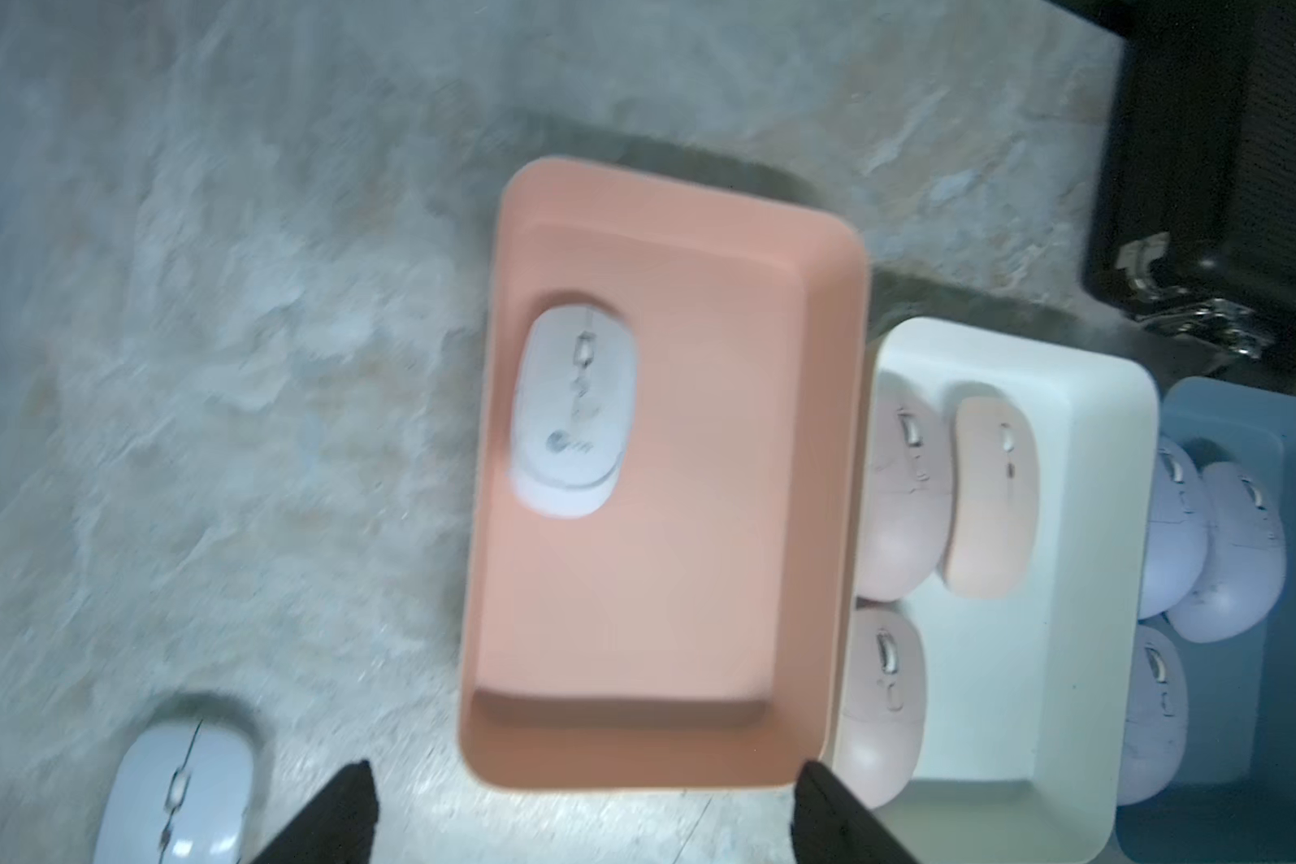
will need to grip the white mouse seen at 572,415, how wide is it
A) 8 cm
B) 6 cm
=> B)
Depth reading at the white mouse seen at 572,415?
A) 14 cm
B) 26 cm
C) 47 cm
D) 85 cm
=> B)
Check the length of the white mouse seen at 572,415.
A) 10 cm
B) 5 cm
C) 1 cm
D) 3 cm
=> A)
